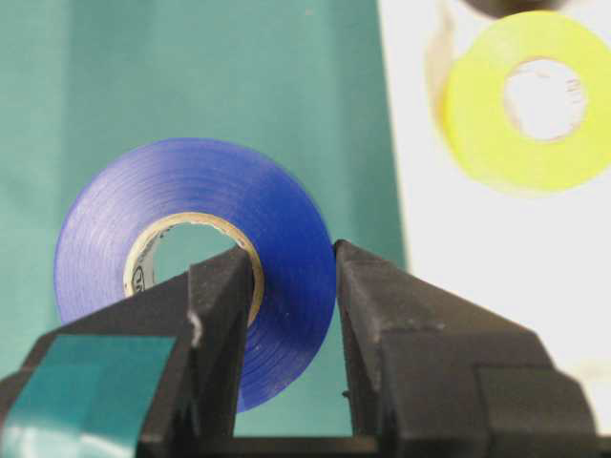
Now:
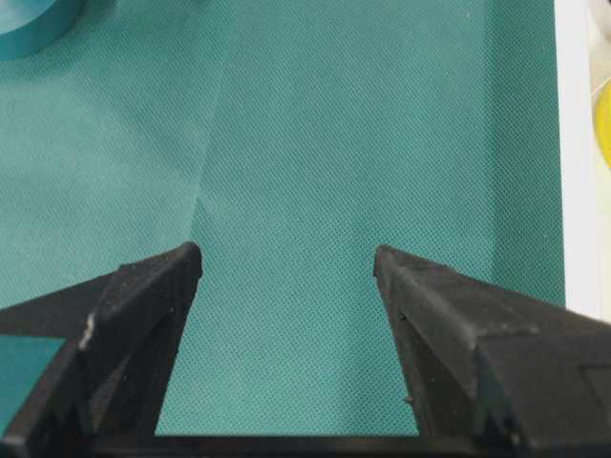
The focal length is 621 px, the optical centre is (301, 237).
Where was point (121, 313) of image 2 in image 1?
on the gripper
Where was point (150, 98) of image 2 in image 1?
out of view
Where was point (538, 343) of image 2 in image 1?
on the gripper
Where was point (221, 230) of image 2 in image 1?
hidden
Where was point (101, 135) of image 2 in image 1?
out of view
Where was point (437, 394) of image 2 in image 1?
on the gripper
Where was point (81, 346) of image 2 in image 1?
on the gripper
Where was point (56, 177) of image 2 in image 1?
out of view
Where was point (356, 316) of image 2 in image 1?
hidden
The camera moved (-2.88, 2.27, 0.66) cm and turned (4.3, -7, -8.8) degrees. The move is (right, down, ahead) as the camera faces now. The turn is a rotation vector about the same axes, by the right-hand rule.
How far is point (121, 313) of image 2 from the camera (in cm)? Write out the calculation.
In image 1: it moves with the camera, so can't triangulate
Estimated depth ≈ 10.1 cm
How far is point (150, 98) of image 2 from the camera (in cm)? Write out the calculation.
In image 1: out of view, so can't triangulate
Estimated depth ≈ 25.2 cm
